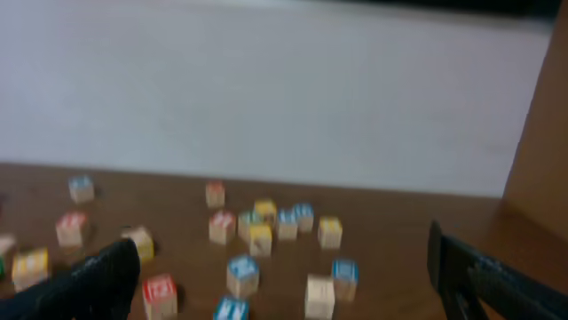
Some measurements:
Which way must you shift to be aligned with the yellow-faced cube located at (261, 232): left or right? left
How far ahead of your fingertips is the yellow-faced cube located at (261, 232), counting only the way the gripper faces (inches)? 10.4 in
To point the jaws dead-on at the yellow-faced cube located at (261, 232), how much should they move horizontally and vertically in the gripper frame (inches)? left 1.2 in, then down 7.9 in
